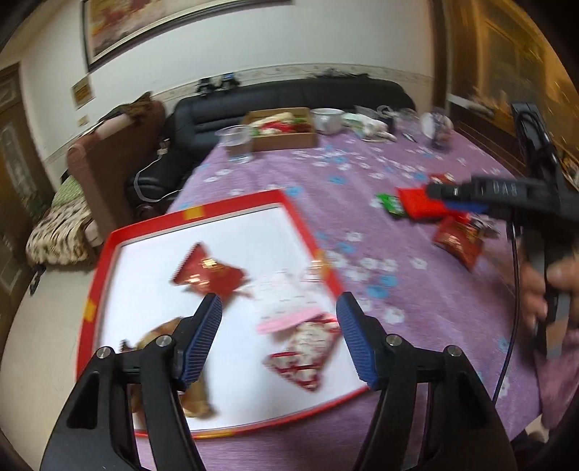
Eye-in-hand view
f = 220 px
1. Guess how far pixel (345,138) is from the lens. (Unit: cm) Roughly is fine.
Close to 53 cm.
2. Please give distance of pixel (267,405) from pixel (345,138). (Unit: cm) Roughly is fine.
About 58 cm, straight-line.
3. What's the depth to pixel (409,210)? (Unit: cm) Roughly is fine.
27 cm, roughly.
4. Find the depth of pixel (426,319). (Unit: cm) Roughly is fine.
The depth is 17 cm.
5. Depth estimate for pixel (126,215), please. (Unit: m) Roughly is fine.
It's roughly 1.14 m from the lens.
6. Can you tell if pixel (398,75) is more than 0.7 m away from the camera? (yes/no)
yes
